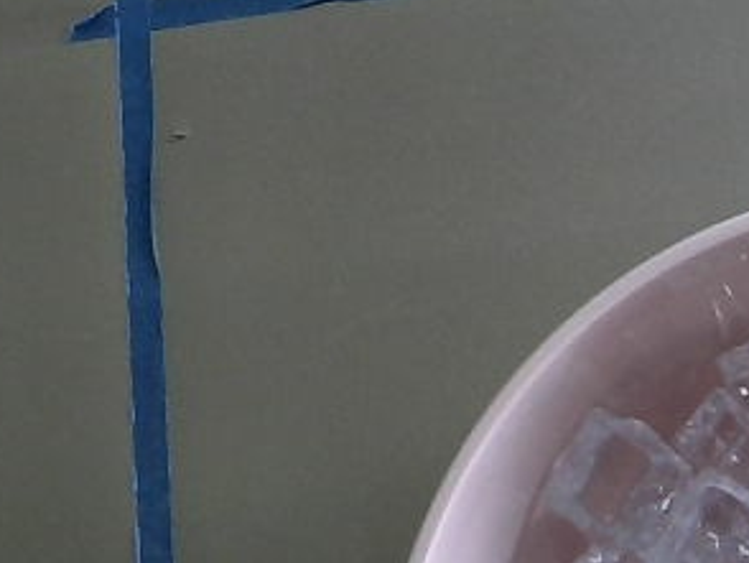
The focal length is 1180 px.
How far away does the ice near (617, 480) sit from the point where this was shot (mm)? Its depth is about 265 mm.
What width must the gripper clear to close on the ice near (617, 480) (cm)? Just about 2.6 cm.
